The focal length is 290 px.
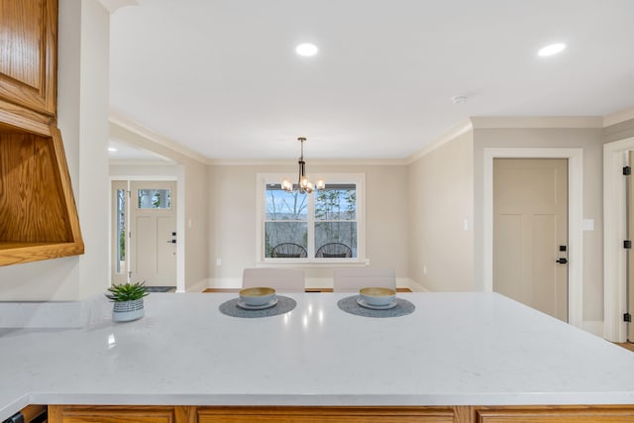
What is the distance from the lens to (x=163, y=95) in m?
2.52

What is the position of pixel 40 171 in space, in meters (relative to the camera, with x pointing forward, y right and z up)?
(1.12, -1.06, 0.15)

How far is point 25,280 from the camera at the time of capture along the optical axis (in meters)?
1.20

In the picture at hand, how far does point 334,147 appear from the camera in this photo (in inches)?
173

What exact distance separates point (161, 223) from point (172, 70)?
382 centimetres

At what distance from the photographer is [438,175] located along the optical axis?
13.3 feet

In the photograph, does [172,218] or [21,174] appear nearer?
[21,174]

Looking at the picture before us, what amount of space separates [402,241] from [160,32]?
4.75 m

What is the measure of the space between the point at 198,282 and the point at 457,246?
4050 mm

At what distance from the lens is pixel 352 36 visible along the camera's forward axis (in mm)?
1674

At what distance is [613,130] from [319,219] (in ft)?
13.2

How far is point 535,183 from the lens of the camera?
10.7 ft

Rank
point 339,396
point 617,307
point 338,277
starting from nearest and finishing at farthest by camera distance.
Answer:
point 339,396 → point 338,277 → point 617,307

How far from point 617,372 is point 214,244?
5326 mm

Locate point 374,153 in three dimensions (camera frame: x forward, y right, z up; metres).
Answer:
(4.85, 0.95, 0.96)

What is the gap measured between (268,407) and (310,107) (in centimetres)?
249

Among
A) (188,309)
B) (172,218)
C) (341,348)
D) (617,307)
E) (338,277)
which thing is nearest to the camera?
(341,348)

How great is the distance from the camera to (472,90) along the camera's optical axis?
95.5 inches

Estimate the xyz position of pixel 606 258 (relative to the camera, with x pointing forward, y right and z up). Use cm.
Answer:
(306, 301, -48)

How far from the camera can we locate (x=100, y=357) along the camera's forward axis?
0.93 m

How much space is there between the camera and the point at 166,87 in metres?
2.36

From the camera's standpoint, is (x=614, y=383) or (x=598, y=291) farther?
(x=598, y=291)

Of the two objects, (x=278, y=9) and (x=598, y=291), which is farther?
(x=598, y=291)
